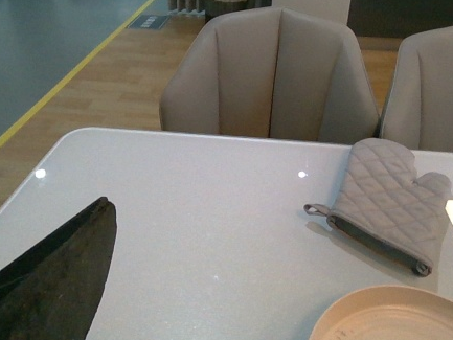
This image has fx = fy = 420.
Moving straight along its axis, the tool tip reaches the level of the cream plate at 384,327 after 19.8 centimeters.
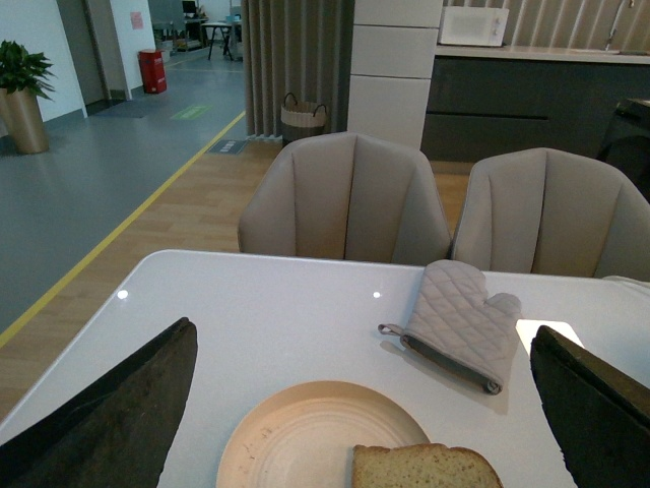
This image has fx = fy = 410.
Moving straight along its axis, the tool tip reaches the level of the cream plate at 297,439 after 20.6 centimeters.
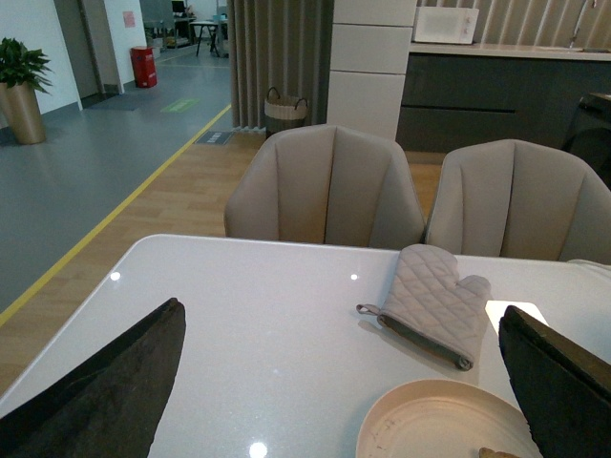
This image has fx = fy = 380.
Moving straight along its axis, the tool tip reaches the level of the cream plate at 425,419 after 19.4 centimeters.
